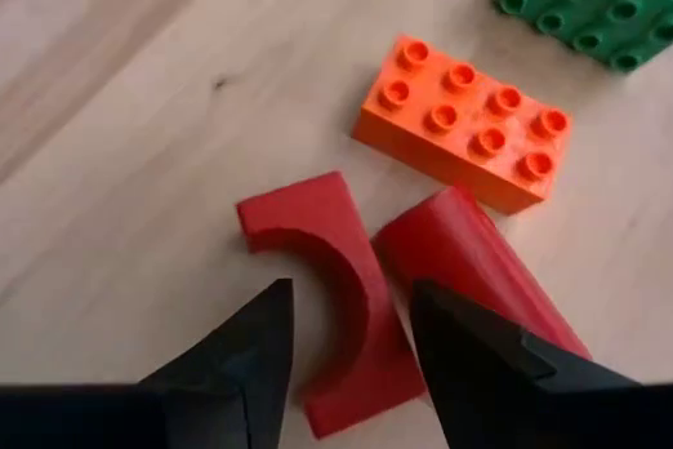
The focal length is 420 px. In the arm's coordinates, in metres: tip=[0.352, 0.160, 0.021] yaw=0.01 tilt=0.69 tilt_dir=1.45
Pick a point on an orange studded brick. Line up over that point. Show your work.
Orange studded brick: pixel (463, 123)
Spot straight below the gripper: (347, 303)
Gap right in the image ≈ 0.037 m
Gap up in the image ≈ 0.057 m
Image right, in the arm's axes = (cos(yaw), sin(yaw)) = (cos(0.01), sin(0.01)) = (1.000, 0.010)
Image up, in the arm's axes = (-sin(yaw), cos(yaw)) = (-0.010, 1.000)
Move = gap right × image right + gap up × image up = 0.037 × (1.000, 0.010) + 0.057 × (-0.010, 1.000) = (0.036, 0.057) m
Target = tip + move = (0.352, 0.160) + (0.036, 0.057) = (0.388, 0.217) m
Length of the move = √(0.036² + 0.057²) = 0.067 m
Already lined up (within 0.02 m)? 0.067 ≥ 0.02, so no
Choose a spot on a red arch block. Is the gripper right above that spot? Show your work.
Red arch block: pixel (382, 338)
Spot straight below the gripper: (347, 303)
Gap right in the image ≈ 0.007 m
Gap up in the image ≈ -0.009 m
Image right, in the arm's axes = (cos(yaw), sin(yaw)) = (cos(0.01), sin(0.01)) = (1.000, 0.010)
Image up, in the arm's axes = (-sin(yaw), cos(yaw)) = (-0.010, 1.000)
Move = gap right × image right + gap up × image up = 0.007 × (1.000, 0.010) + (-0.009) × (-0.010, 1.000) = (0.007, -0.009) m
Target = tip + move = (0.352, 0.160) + (0.007, -0.009) = (0.359, 0.151) m
Length of the move = √(0.007² + (-0.009)²) = 0.011 m
Lined up (within 0.02 m)? 0.011 < 0.02, so yes
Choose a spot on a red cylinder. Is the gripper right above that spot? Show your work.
Red cylinder: pixel (478, 263)
Spot straight below the gripper: (347, 303)
Gap right in the image ≈ 0.034 m
Gap up in the image ≈ 0.011 m
Image right, in the arm's axes = (cos(yaw), sin(yaw)) = (cos(0.01), sin(0.01)) = (1.000, 0.010)
Image up, in the arm's axes = (-sin(yaw), cos(yaw)) = (-0.010, 1.000)
Move = gap right × image right + gap up × image up = 0.034 × (1.000, 0.010) + 0.011 × (-0.010, 1.000) = (0.034, 0.011) m
Target = tip + move = (0.352, 0.160) + (0.034, 0.011) = (0.386, 0.171) m
Length of the move = √(0.034² + 0.011²) = 0.036 m
Lined up (within 0.02 m)? 0.036 ≥ 0.02, so no
